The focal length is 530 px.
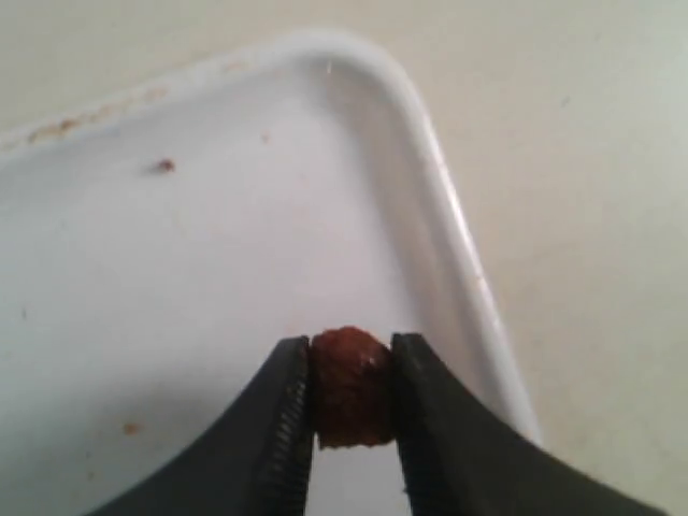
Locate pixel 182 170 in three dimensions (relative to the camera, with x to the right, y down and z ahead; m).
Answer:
(-0.044, -0.018, 0.147)

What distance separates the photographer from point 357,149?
15.3 cm

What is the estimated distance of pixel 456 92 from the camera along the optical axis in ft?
0.521

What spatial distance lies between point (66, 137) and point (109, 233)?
0.088 ft

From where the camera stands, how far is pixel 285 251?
150mm

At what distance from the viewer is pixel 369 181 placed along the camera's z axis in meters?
0.153

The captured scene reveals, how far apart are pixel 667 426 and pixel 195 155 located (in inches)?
6.50

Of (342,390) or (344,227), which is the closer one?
(342,390)

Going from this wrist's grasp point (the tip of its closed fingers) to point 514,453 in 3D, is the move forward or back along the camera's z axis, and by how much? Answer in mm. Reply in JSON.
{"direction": "back", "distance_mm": 49}

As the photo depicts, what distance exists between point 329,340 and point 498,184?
7.8 centimetres

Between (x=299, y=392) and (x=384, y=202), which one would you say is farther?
(x=384, y=202)

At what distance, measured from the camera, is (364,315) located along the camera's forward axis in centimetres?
15.4

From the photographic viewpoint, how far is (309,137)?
151 millimetres

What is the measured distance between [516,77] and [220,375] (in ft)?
0.404

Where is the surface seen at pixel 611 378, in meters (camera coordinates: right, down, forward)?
(0.083, 0.045, 0.164)

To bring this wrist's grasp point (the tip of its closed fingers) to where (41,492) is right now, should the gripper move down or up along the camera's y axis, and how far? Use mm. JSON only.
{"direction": "down", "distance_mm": 37}

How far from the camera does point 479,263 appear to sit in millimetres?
153

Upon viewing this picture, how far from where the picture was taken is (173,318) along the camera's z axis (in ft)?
0.480

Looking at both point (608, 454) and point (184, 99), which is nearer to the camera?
point (184, 99)

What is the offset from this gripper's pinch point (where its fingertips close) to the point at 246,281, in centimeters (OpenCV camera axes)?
(-2.8, -1.9, 2.9)

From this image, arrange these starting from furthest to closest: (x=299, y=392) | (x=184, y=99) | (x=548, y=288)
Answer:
1. (x=548, y=288)
2. (x=184, y=99)
3. (x=299, y=392)

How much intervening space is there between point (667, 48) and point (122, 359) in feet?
0.615

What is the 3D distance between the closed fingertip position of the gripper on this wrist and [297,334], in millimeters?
35

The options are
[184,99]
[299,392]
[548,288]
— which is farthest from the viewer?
[548,288]

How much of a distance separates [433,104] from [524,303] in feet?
0.216

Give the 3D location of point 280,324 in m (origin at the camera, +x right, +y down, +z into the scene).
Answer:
(-0.018, 0.026, 0.150)

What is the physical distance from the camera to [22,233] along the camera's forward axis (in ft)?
0.464
